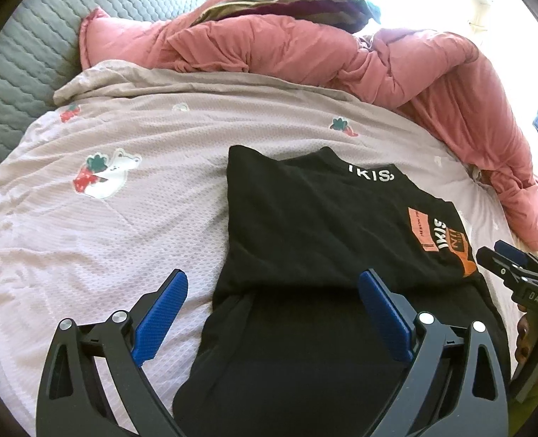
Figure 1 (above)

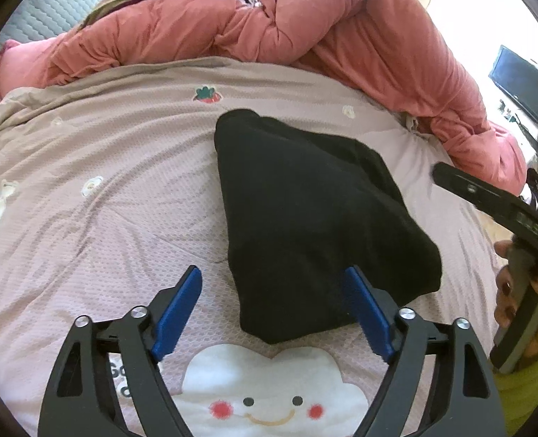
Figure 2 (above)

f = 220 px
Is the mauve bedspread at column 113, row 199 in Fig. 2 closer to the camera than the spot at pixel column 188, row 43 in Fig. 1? Yep.
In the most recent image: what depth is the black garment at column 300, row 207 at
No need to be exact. 14 cm.
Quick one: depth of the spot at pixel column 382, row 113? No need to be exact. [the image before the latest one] 44 cm.
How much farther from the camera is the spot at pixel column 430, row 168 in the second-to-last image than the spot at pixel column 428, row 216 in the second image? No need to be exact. 11 cm.
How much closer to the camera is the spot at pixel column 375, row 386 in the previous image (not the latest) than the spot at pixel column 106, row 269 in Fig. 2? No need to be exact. 3 cm.
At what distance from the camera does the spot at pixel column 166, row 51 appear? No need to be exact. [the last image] 31 cm.
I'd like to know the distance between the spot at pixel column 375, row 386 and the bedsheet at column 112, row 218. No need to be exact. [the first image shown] 28 cm.
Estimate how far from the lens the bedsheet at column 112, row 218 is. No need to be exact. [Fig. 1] 18 cm.
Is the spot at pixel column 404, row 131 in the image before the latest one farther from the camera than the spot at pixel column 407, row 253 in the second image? Yep.
